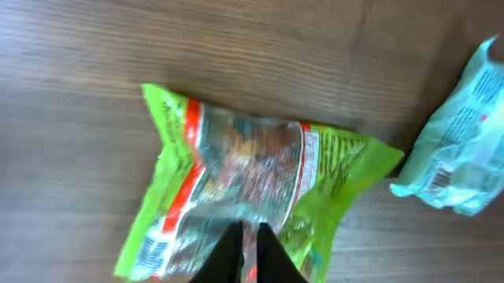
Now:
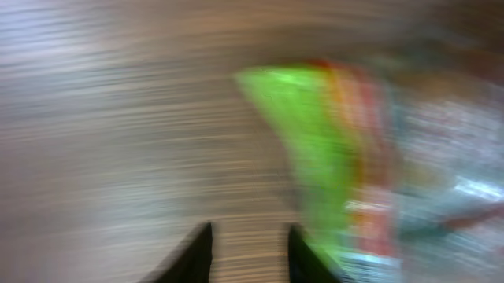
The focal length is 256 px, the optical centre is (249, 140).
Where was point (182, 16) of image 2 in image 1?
[208, 87]
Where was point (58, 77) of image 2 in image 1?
[110, 100]
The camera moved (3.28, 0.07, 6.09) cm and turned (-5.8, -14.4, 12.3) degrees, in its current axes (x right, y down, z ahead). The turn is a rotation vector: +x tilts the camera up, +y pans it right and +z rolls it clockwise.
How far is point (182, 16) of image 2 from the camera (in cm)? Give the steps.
In image 1: (208, 87)
Lens distortion: small
Without the rotation = (208, 87) rotated by (5.8, 14.4, -12.3) degrees = (259, 64)
Shift in x = 259 - 182 = 77 px
Pixels from centre = 259 - 249 = 10 px
Depth = (focal length · move right - pixels from centre · move ahead) / shift = (256 · 3.28 - 10 · 6.09) / 77 = (839.68 - 60.9) / 77 = 778.78 / 77 = 10.1 cm
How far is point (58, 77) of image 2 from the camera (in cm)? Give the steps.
In image 1: (110, 100)
Lens distortion: small
Without the rotation = (110, 100) rotated by (5.8, 14.4, -12.3) degrees = (176, 100)
Shift in x = 176 - 58 = 118 px
Pixels from centre = 176 - 249 = -73 px
Depth = (focal length · move right - pixels from centre · move ahead) / shift = (256 · 3.28 - (-73) · 6.09) / 118 = (839.68 - (-444.57)) / 118 = 1284.25 / 118 = 10.9 cm
